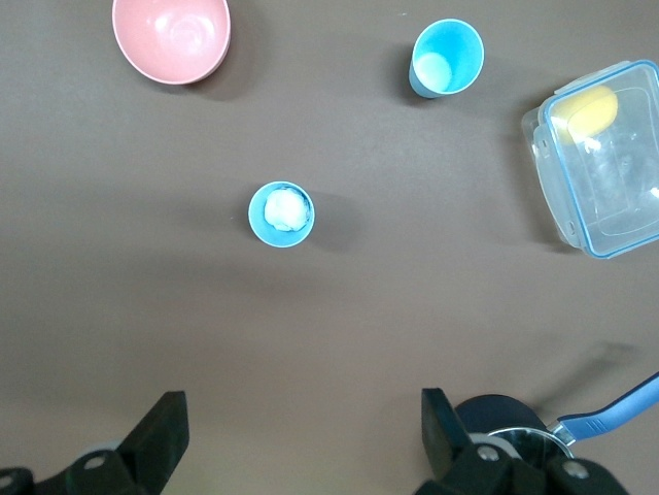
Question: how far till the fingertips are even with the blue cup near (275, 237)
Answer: 0.357 m

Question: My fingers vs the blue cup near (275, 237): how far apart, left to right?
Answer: left by 0.059 m

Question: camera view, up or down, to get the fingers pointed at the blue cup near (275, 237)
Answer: up

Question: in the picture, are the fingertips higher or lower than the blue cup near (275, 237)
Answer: lower

